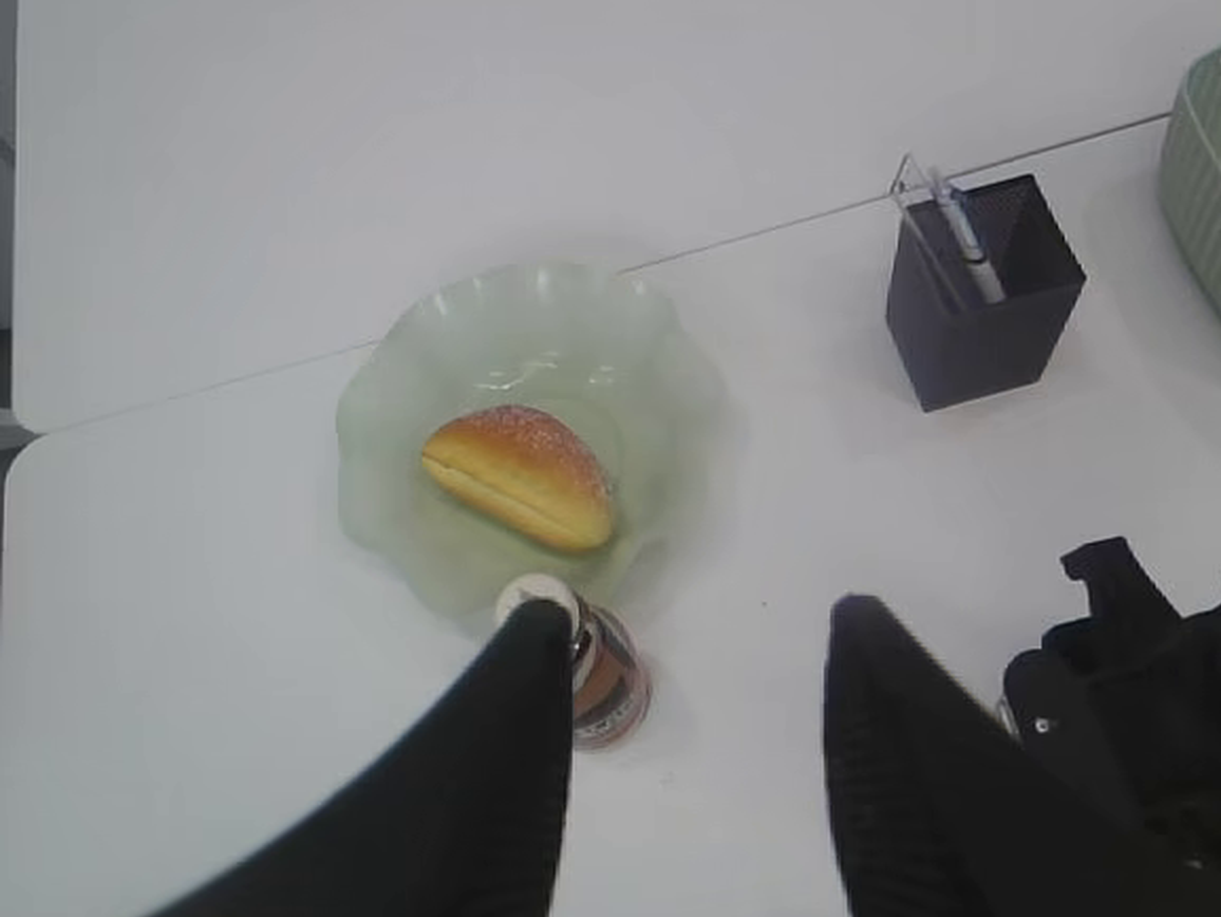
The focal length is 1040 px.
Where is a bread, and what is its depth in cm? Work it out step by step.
Location: (518, 476)
Opposite edges: (442, 425), (613, 517)
Size in the image = sqrt((613 - 442)^2 + (517 - 425)^2) = 194 px
Physical size ≈ 10.8 cm
Distance = focal length * physical size / size in the image = 1040 * 10.8 / 194 = 57.9 cm
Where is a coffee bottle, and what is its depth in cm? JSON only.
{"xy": [607, 689], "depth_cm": 46.2}
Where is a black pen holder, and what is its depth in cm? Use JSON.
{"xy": [991, 315], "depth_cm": 52.3}
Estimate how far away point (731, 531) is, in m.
0.588
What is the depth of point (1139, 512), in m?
0.572
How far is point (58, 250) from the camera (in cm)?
73.1
